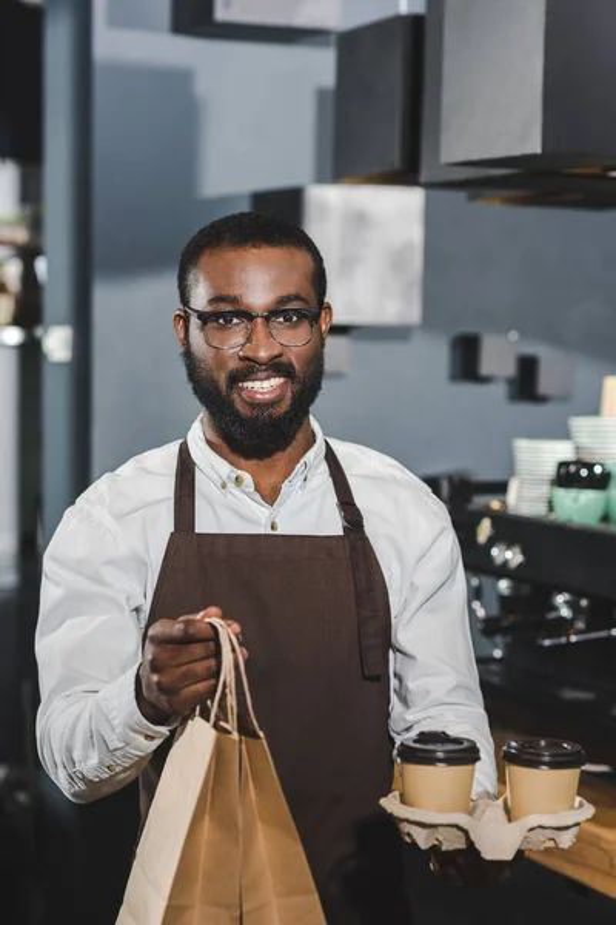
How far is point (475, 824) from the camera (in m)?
2.050
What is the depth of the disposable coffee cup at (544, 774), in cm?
207.1
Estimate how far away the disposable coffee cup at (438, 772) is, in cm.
205.3
